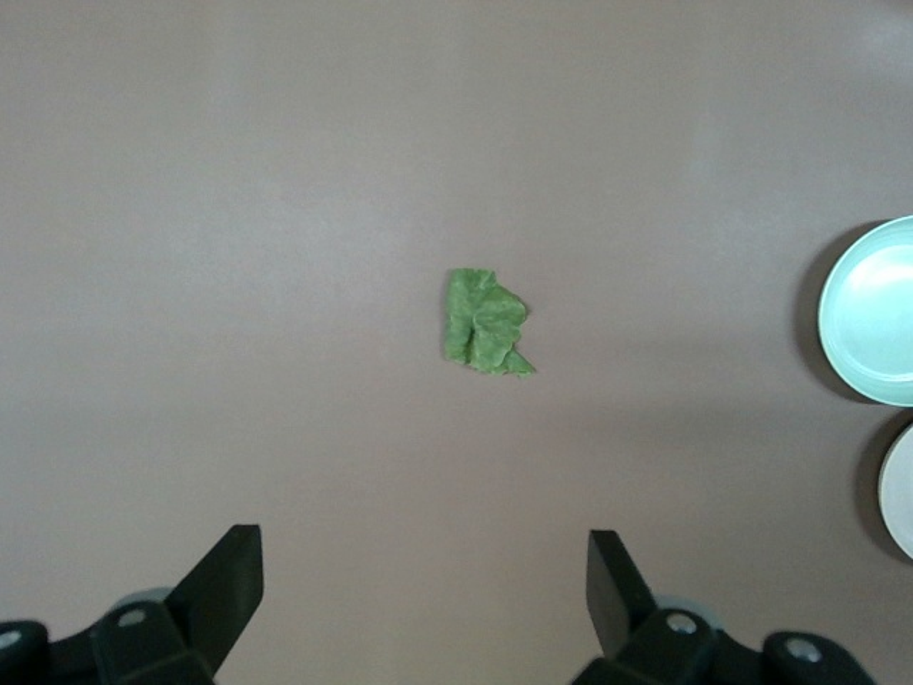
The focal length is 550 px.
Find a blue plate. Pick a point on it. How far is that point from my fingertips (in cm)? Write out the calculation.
Where the fingertips would meet: at (426, 557), depth ~ 16.4 cm
Blue plate: at (866, 296), depth ~ 57.9 cm
Ahead = object depth - fingertip depth = 57.9 - 16.4 = 41.5 cm
Right of the fingertips ~ 43.9 cm
Down from the fingertips ~ -11.8 cm
Distance = sqrt(ahead**2 + right**2 + down**2) = sqrt(41.5**2 + 43.9**2 + (-11.8)**2) = 61.6 cm
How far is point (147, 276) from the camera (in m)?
0.625
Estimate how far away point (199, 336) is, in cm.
62.9
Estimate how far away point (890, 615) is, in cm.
62.5
